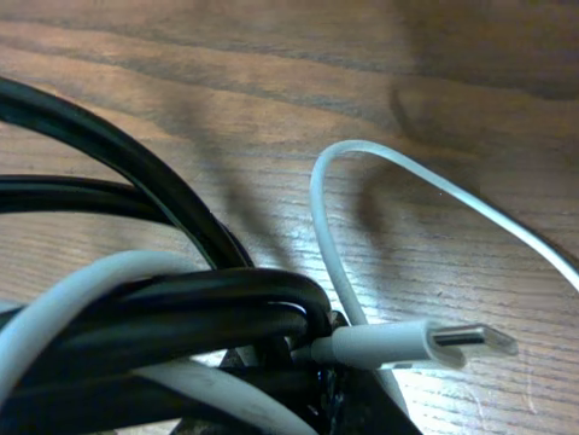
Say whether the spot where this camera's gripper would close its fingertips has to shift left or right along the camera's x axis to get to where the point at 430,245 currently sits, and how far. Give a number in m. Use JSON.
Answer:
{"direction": "right", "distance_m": 0.050}

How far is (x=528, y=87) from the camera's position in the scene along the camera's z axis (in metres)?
0.119

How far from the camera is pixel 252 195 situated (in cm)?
15.0

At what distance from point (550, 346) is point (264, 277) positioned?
10.9 centimetres

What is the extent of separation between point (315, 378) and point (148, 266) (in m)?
0.036

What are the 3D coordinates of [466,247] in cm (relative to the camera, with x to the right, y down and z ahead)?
(5.9, 1.0, 13.1)

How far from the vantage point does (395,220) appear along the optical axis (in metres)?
0.137

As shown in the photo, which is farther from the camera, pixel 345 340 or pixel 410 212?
pixel 410 212

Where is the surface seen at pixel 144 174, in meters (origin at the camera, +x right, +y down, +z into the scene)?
(-0.030, -0.009, 0.081)

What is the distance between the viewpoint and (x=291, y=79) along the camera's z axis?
0.138 meters

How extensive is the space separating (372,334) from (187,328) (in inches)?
1.47

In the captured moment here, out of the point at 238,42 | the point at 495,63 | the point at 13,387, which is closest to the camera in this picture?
the point at 13,387

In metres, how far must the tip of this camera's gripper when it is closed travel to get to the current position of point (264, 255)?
0.062

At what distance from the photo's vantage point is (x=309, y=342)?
0.273 ft

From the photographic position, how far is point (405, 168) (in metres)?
0.133

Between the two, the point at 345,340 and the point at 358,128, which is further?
the point at 358,128

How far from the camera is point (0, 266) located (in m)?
0.196

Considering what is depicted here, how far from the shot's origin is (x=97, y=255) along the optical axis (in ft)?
0.579

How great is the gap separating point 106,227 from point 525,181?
16.4 centimetres

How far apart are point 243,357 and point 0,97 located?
63 millimetres

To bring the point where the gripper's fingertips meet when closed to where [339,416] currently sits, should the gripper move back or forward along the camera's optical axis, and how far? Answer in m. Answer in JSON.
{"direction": "back", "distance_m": 0.036}

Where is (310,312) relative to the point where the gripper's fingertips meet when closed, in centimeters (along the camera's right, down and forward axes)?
(0.6, -1.4, -1.1)

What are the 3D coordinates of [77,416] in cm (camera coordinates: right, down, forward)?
(-2.9, 2.7, 5.3)

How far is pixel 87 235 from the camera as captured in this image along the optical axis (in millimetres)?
176

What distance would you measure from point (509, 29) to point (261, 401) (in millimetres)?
124

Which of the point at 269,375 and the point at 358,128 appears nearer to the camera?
the point at 269,375

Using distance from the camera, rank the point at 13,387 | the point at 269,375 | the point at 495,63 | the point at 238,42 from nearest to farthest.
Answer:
1. the point at 13,387
2. the point at 269,375
3. the point at 495,63
4. the point at 238,42
